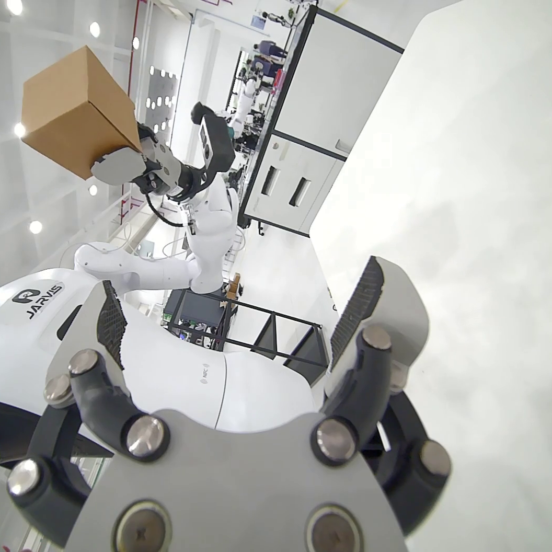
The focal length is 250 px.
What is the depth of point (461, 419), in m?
0.243
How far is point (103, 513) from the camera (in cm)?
4.3
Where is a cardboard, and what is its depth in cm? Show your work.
Position in the image: (78, 115)
Opposite edges: (45, 69), (99, 157)
Apparent span = √((99 - 45)² + (157 - 69)²) = 103 px
Real span ≈ 9.6 cm
Distance = focal length · real span / apparent span = 250 · 9.6 / 103 = 23.3 cm
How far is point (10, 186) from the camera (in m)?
3.585
